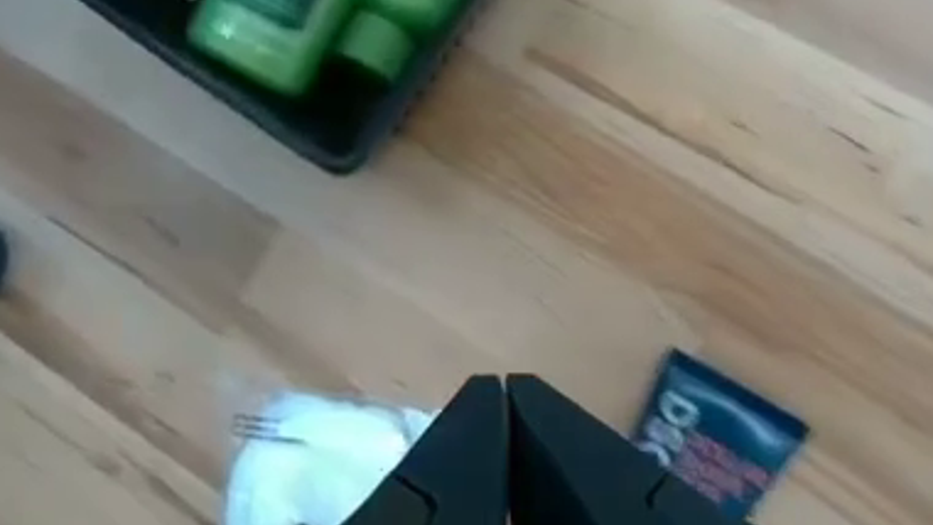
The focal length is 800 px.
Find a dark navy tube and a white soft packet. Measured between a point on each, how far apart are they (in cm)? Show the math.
Dark navy tube: pixel (713, 435), depth: about 23.5 cm
White soft packet: pixel (320, 474), depth: about 23.4 cm
Difference in the image plane: about 11.7 cm
Depth difference = 23.5 - 23.4 = 0.1 cm
Total distance = sqrt(difference in the image plane^2 + depth difference^2) = sqrt(11.7^2 + 0.1^2) = 11.7 cm
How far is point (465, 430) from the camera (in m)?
0.084
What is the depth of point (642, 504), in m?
0.068
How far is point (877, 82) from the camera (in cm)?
24.1
